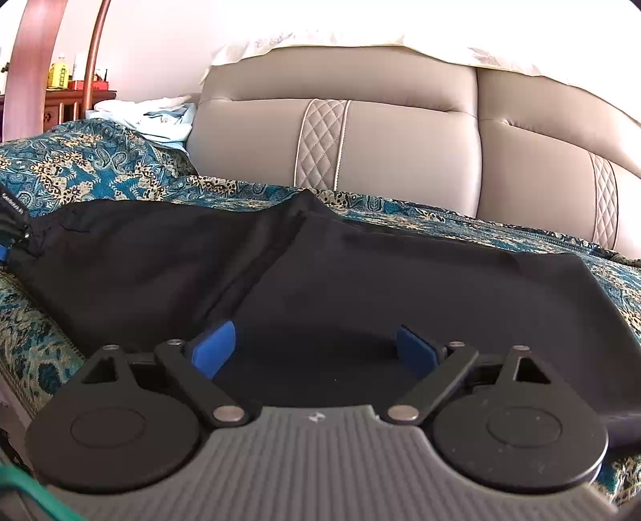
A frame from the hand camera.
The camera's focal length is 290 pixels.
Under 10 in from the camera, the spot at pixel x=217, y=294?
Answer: yep
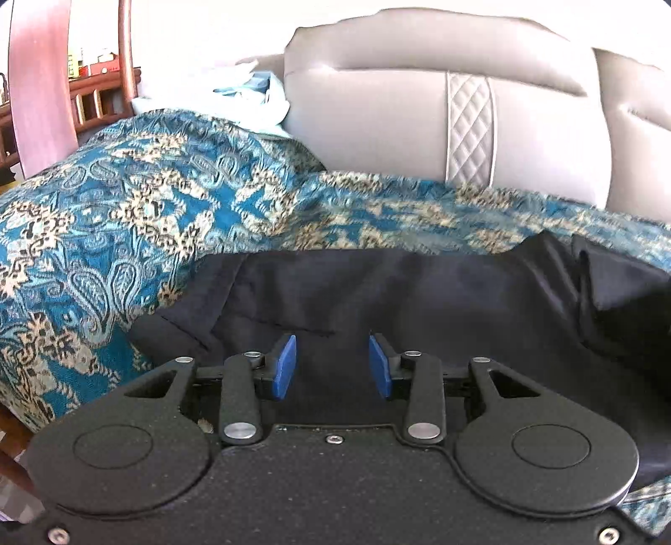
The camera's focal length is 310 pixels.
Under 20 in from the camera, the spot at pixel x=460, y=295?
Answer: yep
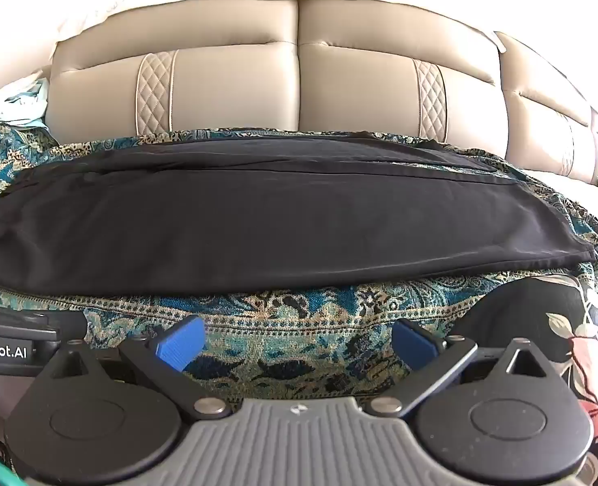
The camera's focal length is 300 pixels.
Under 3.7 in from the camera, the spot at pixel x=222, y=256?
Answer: nope
